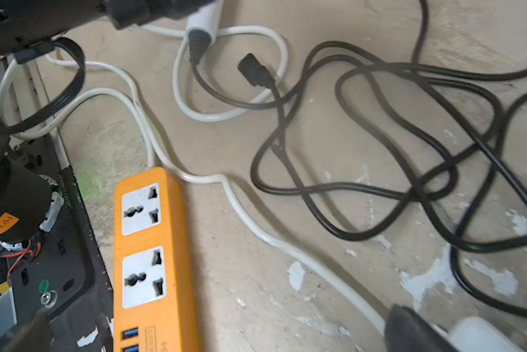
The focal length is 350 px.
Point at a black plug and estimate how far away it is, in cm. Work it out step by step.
Position in the image: (254, 71)
Endpoints: (242, 58), (268, 88)
Apparent size = √((268 - 242)² + (88 - 58)²) = 40 px
Physical size ≈ 3.7 cm
Depth = focal length × physical size / apparent size = 350 × 3.7 / 40 = 32.4 cm
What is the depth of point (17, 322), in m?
0.30
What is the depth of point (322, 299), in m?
0.23
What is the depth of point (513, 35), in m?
0.27
